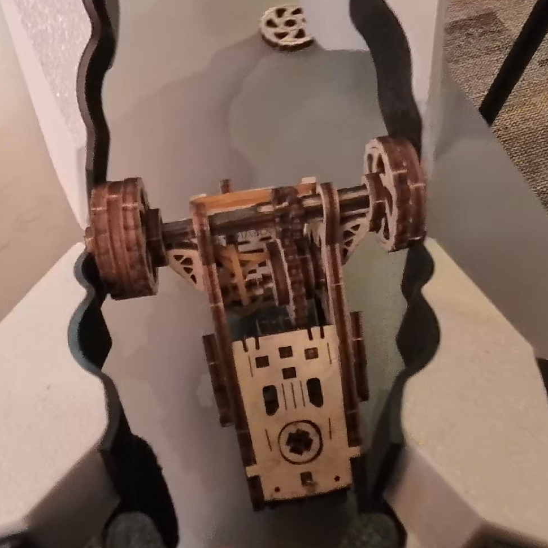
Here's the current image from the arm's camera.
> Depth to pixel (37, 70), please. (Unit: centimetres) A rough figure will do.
10
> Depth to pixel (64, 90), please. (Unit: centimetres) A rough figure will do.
10
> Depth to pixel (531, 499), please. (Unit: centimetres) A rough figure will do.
6
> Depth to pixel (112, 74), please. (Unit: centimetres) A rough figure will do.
23
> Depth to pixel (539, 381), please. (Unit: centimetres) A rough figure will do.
8
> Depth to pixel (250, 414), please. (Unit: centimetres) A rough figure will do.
13
